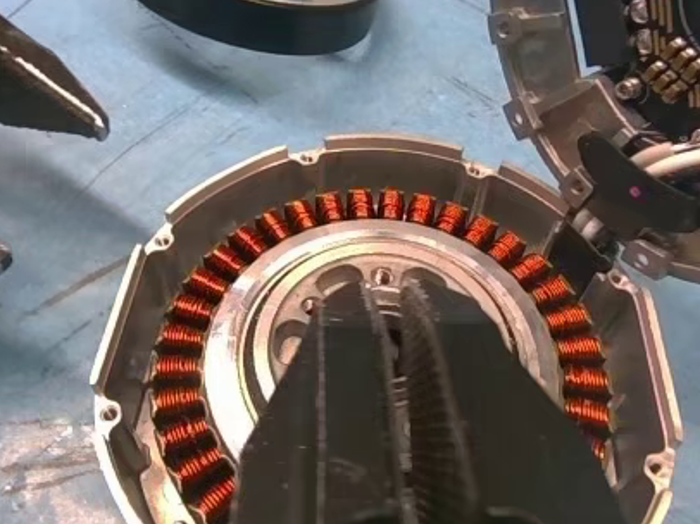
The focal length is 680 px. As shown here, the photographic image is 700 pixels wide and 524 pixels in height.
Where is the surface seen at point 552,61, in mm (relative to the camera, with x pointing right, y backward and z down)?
(36, -123, -36)

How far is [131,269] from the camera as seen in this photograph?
0.392ft

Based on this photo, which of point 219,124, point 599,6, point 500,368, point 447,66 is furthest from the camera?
point 447,66

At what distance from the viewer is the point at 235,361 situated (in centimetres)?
11.6

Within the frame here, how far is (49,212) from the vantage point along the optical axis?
0.170m

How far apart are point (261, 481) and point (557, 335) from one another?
77mm

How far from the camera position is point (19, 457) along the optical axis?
0.132 meters

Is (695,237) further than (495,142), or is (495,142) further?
(495,142)

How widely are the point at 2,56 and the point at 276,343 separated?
83 mm

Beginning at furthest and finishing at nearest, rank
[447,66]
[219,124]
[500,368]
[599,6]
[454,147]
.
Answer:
1. [447,66]
2. [219,124]
3. [454,147]
4. [599,6]
5. [500,368]

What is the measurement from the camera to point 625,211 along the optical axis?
4.74 inches

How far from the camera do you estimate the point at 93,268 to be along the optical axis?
0.527 ft

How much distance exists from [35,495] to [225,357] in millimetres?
49

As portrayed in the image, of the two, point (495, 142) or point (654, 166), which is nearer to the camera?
point (654, 166)

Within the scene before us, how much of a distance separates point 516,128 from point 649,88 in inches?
1.00

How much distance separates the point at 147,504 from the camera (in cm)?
10.3

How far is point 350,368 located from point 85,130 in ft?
0.316

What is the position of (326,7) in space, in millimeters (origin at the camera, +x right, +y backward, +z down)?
(-7, -189, -72)

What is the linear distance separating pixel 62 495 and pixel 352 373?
3.34 inches

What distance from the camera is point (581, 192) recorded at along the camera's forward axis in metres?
0.126

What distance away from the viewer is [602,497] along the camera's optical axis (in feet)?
0.198

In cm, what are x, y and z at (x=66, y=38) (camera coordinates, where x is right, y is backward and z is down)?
(-9.3, -21.4, -7.3)

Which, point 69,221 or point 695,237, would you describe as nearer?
point 695,237
